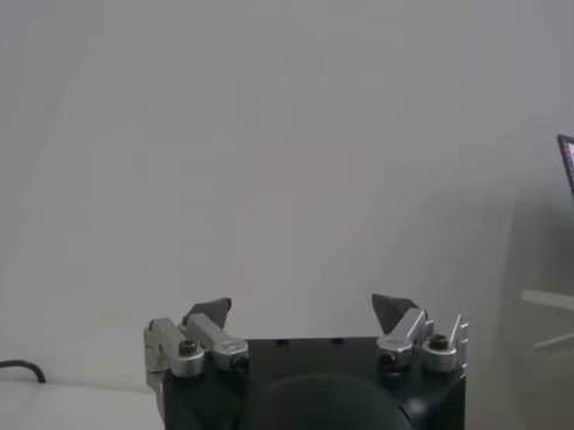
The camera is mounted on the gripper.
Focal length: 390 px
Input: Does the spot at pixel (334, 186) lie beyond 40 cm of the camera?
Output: Yes
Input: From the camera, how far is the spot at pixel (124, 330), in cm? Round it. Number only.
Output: 50
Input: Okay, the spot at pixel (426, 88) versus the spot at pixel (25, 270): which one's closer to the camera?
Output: spot at pixel (25, 270)
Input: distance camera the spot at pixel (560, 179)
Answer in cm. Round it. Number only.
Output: 67
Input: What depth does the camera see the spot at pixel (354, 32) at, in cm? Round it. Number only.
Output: 60
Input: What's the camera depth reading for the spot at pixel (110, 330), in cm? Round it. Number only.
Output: 49
